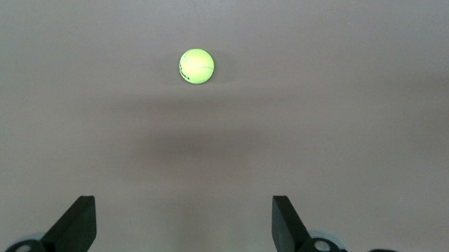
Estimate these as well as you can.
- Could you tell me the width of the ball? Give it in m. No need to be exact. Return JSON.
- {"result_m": 0.07}
